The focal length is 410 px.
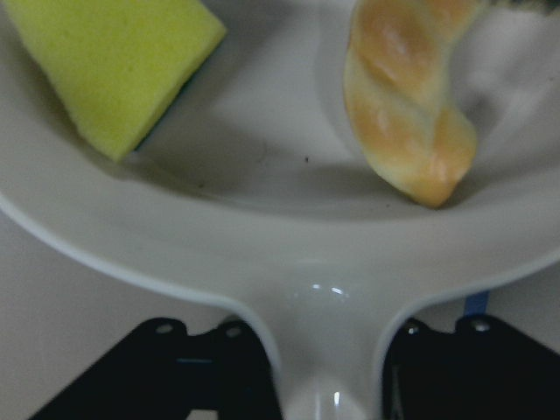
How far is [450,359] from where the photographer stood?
0.310ft

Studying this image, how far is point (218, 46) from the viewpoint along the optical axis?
0.151 meters

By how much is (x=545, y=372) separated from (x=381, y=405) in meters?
0.037

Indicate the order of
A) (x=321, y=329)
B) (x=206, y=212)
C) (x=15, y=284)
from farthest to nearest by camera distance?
(x=15, y=284), (x=206, y=212), (x=321, y=329)

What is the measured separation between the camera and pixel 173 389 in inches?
3.58

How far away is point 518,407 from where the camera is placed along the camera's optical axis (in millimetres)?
80

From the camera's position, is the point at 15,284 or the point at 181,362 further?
the point at 15,284

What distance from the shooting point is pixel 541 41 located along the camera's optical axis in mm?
150

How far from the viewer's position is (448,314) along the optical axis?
17.7cm

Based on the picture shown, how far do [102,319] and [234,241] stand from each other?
7.9 centimetres

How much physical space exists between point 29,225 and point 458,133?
135 mm

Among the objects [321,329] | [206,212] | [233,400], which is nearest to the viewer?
[233,400]

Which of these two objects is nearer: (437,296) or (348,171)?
(437,296)

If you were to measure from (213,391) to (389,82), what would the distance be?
9.7 centimetres

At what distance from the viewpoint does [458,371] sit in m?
0.091

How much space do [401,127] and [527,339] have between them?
6.6cm

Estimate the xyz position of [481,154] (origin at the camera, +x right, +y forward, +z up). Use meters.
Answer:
(0.073, 0.154, 0.020)

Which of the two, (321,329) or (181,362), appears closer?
(181,362)

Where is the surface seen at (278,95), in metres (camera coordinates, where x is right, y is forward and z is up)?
(-0.003, 0.155, 0.043)

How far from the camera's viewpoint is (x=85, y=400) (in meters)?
0.081

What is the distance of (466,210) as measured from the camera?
14.5 cm

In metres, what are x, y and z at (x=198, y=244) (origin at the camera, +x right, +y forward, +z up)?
(-0.030, 0.139, -0.012)

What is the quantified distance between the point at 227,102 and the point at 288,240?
2.26 inches
